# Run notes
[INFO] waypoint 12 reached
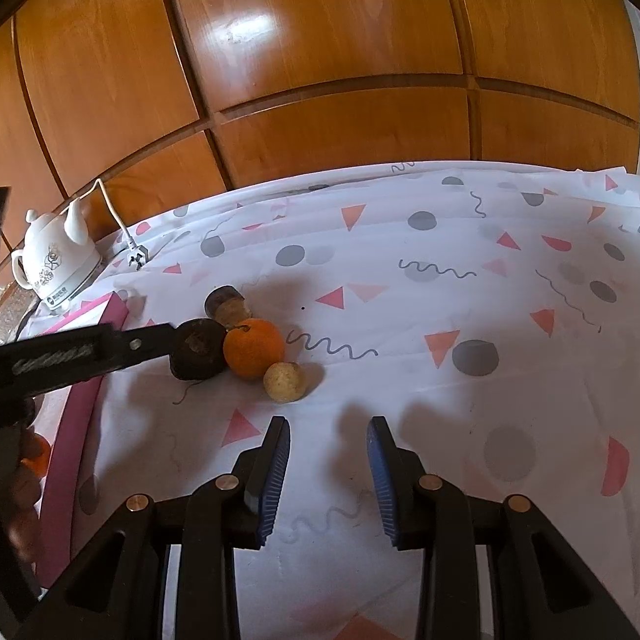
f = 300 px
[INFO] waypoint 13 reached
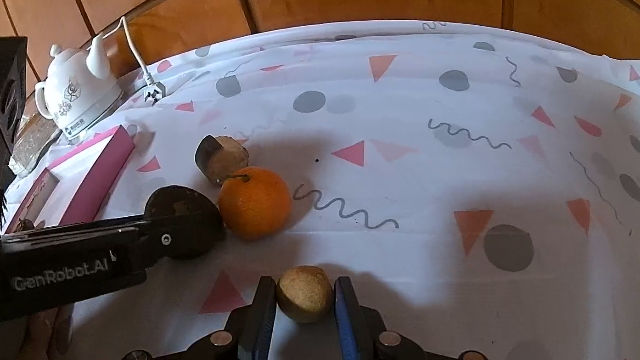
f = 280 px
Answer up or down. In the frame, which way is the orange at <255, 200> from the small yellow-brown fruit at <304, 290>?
up
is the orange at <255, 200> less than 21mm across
no
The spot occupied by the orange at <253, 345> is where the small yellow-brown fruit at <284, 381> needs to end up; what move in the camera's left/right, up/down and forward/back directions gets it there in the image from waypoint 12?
left by 21mm; up by 20mm; forward by 13mm
